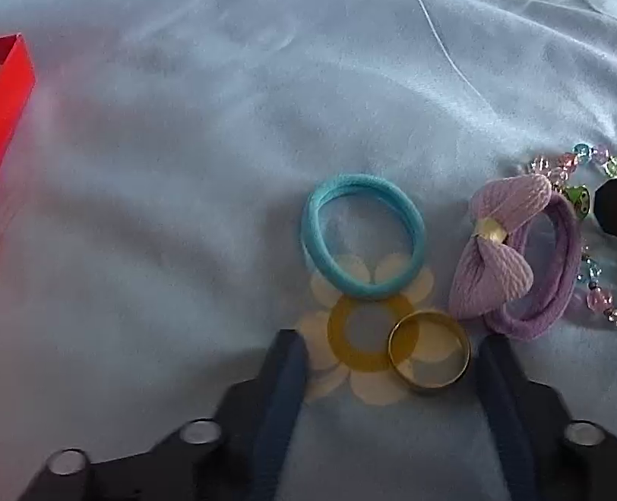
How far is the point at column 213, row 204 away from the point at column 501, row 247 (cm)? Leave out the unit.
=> 8.7
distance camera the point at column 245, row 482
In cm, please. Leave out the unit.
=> 7.2
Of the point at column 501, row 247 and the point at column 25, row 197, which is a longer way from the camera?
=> point at column 25, row 197
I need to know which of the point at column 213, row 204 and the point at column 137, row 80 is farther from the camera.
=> point at column 137, row 80
